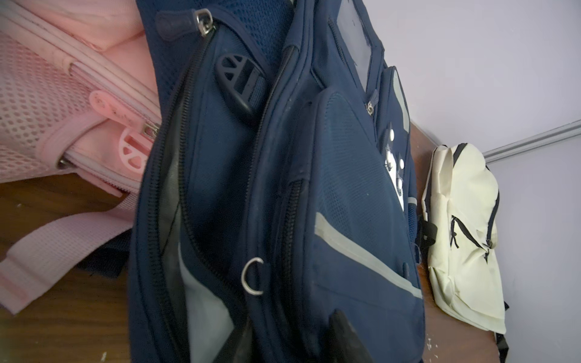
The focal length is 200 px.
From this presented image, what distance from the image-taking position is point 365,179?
0.151 metres

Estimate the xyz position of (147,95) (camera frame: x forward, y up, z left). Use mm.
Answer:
(136, 58, 95)

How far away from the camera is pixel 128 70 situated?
13.3cm

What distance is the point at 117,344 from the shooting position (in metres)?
0.134

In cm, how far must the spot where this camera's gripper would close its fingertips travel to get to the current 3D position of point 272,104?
9.1

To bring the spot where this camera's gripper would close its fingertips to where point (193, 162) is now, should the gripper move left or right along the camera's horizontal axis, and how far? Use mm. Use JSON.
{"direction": "left", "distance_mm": 41}

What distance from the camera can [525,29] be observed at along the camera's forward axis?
1.188 ft

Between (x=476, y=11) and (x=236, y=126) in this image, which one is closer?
(x=236, y=126)

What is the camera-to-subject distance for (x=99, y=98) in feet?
0.410

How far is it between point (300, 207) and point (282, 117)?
4.7 cm

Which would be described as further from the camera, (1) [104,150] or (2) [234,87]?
(1) [104,150]

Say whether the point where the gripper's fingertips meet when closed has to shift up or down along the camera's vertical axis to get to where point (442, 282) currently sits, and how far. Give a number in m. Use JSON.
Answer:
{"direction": "down", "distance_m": 0.105}

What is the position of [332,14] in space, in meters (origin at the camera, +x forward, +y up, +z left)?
(0.172, 0.137, -0.037)

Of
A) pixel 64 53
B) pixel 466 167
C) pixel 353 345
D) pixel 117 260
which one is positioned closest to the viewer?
pixel 353 345

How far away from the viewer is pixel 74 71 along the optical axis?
0.391 ft

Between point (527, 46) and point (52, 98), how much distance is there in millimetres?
674

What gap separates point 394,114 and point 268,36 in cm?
19.9

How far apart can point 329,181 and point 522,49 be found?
0.563 m

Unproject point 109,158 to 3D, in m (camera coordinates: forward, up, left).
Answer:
(0.130, 0.017, 0.116)

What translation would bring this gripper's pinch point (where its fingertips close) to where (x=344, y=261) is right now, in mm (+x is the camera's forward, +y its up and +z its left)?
(17, 12, -30)

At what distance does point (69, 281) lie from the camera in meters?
0.128

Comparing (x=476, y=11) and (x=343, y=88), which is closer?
(x=343, y=88)

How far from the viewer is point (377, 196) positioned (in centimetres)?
16.3

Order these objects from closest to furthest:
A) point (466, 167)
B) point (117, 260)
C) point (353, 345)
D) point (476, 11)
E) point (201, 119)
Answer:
point (353, 345) < point (201, 119) < point (117, 260) < point (476, 11) < point (466, 167)

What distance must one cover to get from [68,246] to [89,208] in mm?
26

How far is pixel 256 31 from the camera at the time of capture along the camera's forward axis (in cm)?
12.4

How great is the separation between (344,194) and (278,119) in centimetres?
5.8
